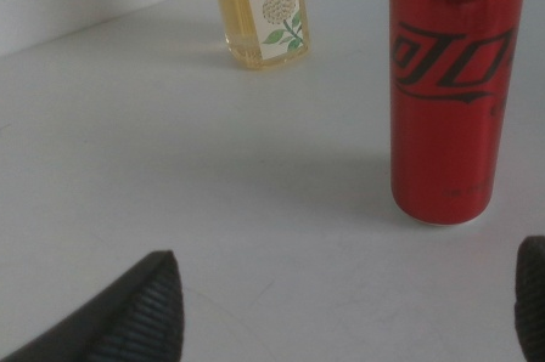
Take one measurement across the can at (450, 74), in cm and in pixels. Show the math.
True size ~ 5.2 cm
Edges: (391, 74), (510, 74)
Size in pixels = 510 - 391 = 119 px
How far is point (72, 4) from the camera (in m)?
0.53
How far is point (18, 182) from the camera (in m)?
0.36
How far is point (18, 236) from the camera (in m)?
0.33
